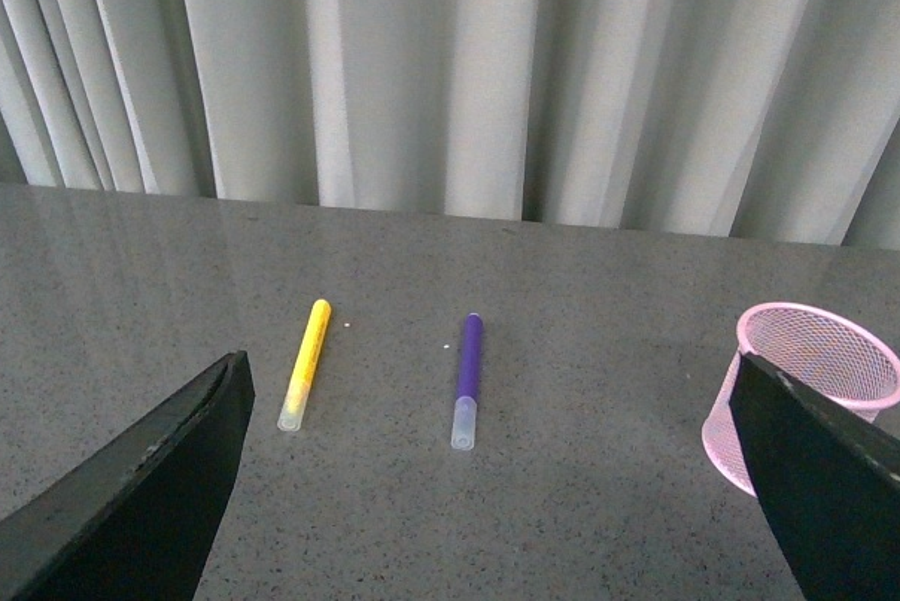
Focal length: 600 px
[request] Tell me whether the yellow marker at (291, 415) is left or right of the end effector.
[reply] Left.
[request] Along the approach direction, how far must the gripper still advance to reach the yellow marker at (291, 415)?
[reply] 0.226 m.
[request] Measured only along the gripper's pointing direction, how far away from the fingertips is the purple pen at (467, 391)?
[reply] 0.249 m.
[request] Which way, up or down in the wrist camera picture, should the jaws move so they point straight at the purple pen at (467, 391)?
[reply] Down.
